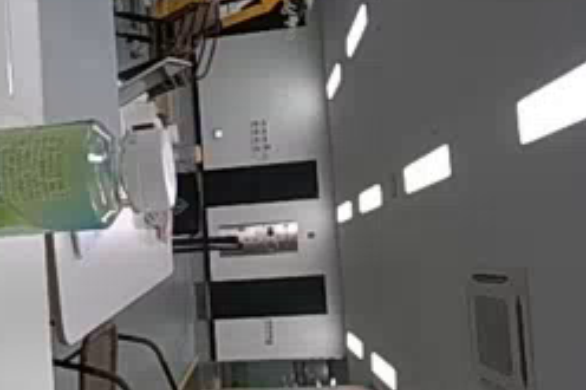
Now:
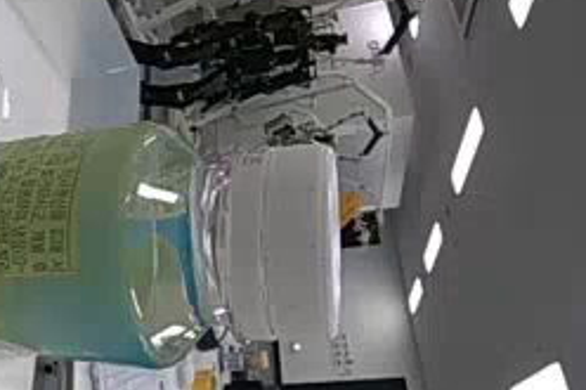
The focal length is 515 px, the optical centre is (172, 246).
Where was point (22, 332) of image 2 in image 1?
moved
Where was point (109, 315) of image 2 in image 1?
moved
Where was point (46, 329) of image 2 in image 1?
moved
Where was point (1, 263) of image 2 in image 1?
moved
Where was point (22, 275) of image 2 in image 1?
moved
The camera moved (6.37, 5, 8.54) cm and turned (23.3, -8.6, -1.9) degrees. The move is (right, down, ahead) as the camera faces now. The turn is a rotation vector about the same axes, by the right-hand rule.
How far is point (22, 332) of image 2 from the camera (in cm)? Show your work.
Match in image 1: it moved, so can't triangulate
Depth ≈ 11.2 cm
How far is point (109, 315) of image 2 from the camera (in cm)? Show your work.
Match in image 1: it moved, so can't triangulate
Depth ≈ 10.1 cm
